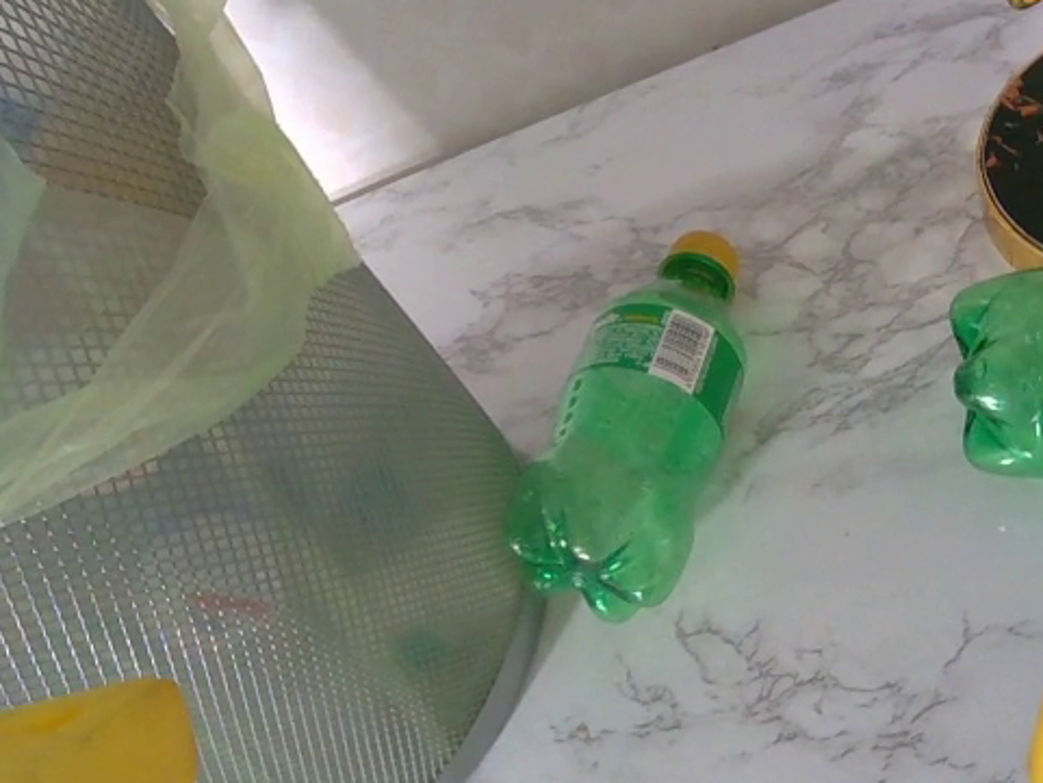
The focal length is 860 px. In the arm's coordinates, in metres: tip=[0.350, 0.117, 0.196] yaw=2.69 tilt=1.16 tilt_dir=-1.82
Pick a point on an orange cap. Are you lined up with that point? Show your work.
Orange cap: pixel (707, 250)
Where the gripper would land if lowered vertically: below the image
Gap right in the image ≈ -0.024 m
Gap up in the image ≈ 0.234 m
Image right, in the arm's axes = (cos(yaw), sin(yaw)) = (cos(2.69), sin(2.69)) = (-0.900, 0.436)
Image up, in the arm's axes = (-sin(yaw), cos(yaw)) = (-0.436, -0.900)
Move = gap right · image right + gap up · image up = -0.024 · (-0.900, 0.436) + 0.234 · (-0.436, -0.900) = (-0.080, -0.221) m
New position = tip + move = (0.350, 0.117) + (-0.080, -0.221) = (0.270, -0.104) m
Length of the move = √((-0.080)² + (-0.221)²) = 0.235 m
Lined up (within 0.02 m)? 0.235 ≥ 0.02, so no
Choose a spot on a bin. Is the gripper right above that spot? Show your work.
Bin: pixel (133, 591)
Where the gripper would land if lowered vertically: below the image
Gap right in the image ≈ -0.127 m
Gap up in the image ≈ 0.053 m
Image right, in the arm's axes = (cos(yaw), sin(yaw)) = (cos(2.69), sin(2.69)) = (-0.900, 0.436)
Image up, in the arm's axes = (-sin(yaw), cos(yaw)) = (-0.436, -0.900)
Move = gap right · image right + gap up · image up = -0.127 · (-0.900, 0.436) + 0.053 · (-0.436, -0.900) = (0.091, -0.103) m
New position = tip + move = (0.350, 0.117) + (0.091, -0.103) = (0.441, 0.014) m
Length of the move = √(0.091² + (-0.103)²) = 0.137 m
Lined up (within 0.02 m)? 0.137 ≥ 0.02, so no
